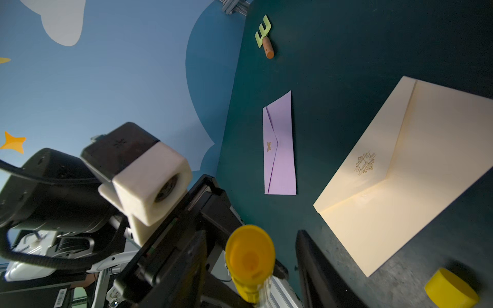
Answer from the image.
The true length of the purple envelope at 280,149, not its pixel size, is 21.9 cm.
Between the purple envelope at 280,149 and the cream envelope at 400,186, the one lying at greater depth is the purple envelope.
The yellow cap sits 15.3 cm from the camera.
